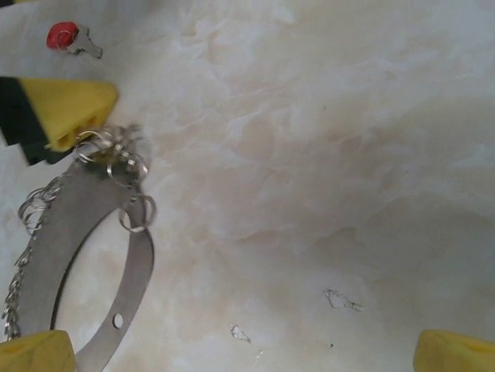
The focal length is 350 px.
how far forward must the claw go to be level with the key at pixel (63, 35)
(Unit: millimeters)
271 mm
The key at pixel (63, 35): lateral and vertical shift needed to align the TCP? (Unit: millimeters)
left: 156 mm, then up: 83 mm
